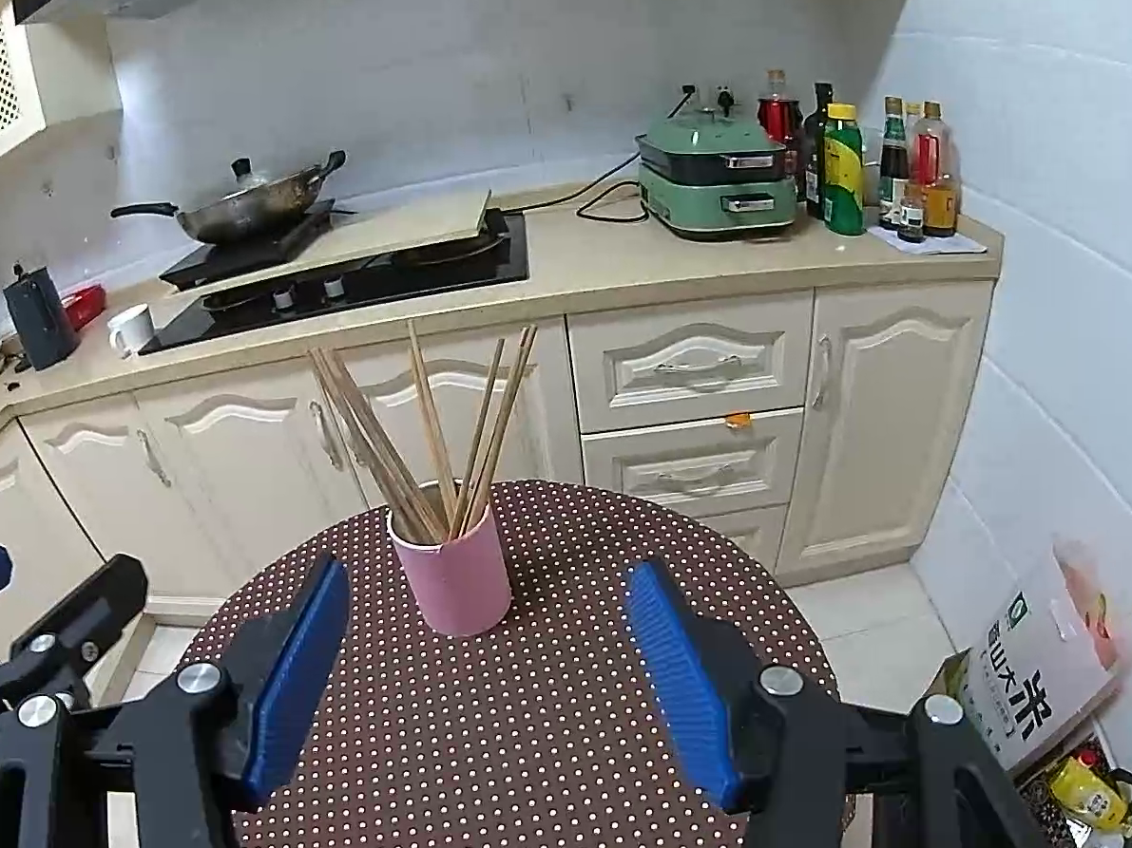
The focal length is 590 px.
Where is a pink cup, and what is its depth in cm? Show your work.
Position in the image: (459, 581)
Edges: (407, 579), (504, 559)
Size in pixels = sqrt((504 - 407)^2 + (579 - 559)^2) = 99 px
Real size: about 7.7 cm
Distance = focal length * real size / size in pixels = 590 * 7.7 / 99 = 45.9 cm
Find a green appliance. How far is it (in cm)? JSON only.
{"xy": [713, 174], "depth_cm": 83.4}
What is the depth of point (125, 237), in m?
1.383
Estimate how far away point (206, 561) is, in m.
1.220
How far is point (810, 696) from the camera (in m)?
0.070
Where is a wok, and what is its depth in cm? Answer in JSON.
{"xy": [259, 209], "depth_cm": 98.1}
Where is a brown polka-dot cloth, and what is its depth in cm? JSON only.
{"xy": [486, 847], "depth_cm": 30.7}
